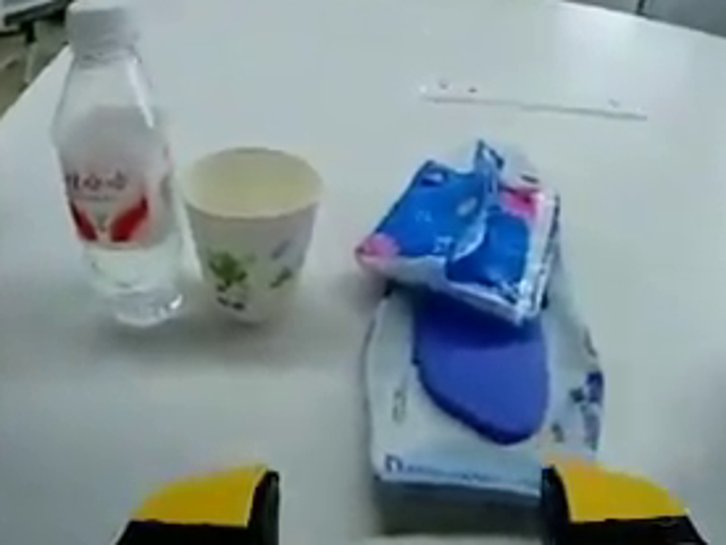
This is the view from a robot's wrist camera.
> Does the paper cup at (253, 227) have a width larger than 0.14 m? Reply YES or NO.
NO.
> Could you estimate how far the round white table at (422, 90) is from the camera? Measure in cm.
59.8 cm.
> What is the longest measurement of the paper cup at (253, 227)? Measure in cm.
9.2 cm.
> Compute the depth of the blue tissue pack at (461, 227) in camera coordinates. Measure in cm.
33.9 cm.
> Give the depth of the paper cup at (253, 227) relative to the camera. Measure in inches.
9.9 in.
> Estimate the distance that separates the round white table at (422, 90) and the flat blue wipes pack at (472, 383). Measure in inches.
15.7 in.
